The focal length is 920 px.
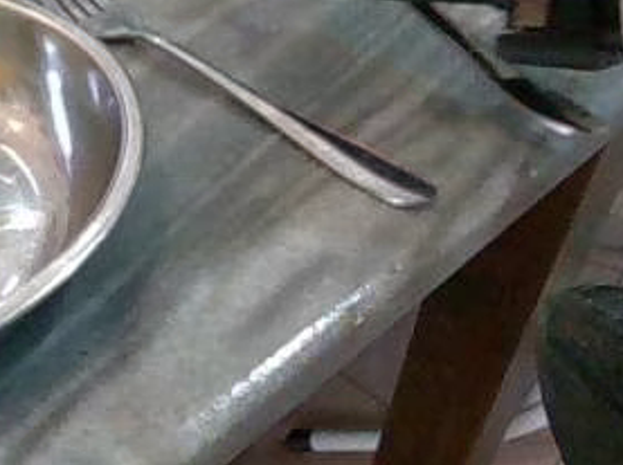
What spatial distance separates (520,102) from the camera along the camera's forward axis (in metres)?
0.302

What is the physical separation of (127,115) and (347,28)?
0.125 meters

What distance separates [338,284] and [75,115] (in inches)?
3.31

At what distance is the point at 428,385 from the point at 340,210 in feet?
1.136

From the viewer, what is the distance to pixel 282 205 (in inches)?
9.86

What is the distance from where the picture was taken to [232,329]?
214 mm

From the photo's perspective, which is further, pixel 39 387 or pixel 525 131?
pixel 525 131

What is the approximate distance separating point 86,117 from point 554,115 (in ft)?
0.479

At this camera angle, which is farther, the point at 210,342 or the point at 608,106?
the point at 608,106

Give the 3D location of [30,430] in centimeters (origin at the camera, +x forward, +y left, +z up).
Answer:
(18.4, 5.9, -4.1)

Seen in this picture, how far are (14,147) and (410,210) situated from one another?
10.9 cm

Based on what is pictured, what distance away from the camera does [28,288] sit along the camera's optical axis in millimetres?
177

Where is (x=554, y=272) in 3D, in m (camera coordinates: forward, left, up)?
(0.485, -0.121, -0.021)

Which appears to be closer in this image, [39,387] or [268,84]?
[39,387]

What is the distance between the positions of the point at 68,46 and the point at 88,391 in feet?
0.332

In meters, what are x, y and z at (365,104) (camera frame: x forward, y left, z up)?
(0.293, -0.016, 0.040)

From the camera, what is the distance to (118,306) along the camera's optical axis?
214 millimetres

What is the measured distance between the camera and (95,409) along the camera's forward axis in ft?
0.627

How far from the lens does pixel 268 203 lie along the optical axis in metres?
0.250

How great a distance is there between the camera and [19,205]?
9.00 inches

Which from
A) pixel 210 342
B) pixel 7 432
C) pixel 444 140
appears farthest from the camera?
pixel 444 140

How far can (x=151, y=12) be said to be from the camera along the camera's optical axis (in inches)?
12.65

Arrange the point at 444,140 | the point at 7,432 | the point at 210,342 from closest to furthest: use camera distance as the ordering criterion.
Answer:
1. the point at 7,432
2. the point at 210,342
3. the point at 444,140
